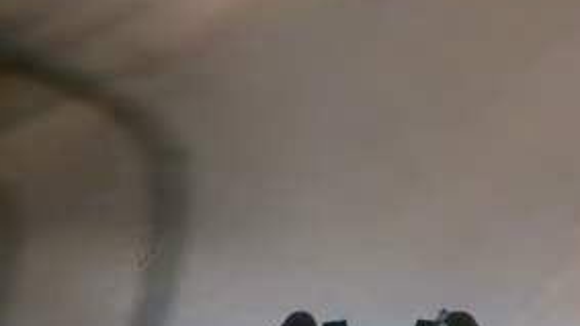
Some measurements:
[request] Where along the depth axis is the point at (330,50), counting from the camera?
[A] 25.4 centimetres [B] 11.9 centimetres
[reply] A
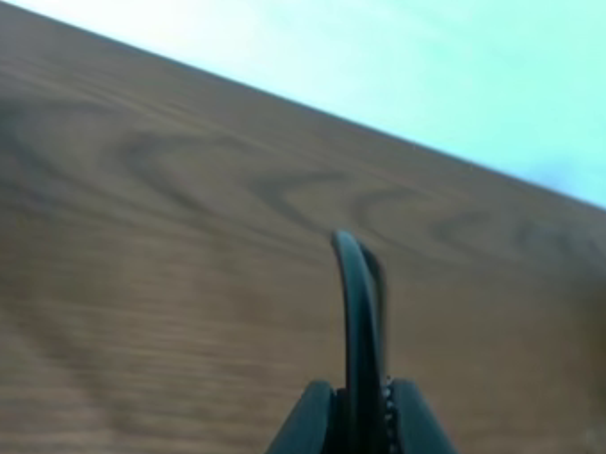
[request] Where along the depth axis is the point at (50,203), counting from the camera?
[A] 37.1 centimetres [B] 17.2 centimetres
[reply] A
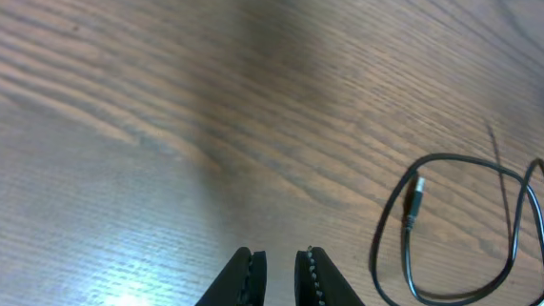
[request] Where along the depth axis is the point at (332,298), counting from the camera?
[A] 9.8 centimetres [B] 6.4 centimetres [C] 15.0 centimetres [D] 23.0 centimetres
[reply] B
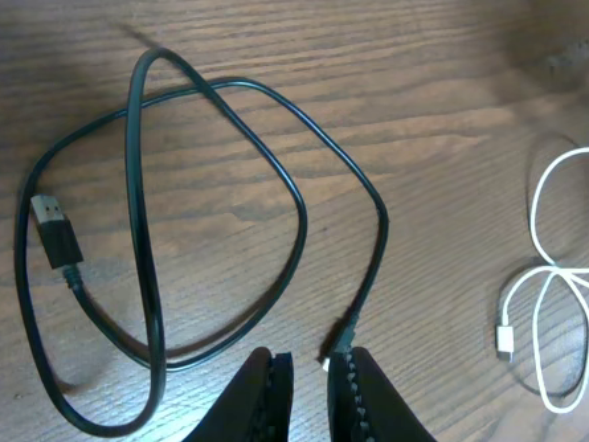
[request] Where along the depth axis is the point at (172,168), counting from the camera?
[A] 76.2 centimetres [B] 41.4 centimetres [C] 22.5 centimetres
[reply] C
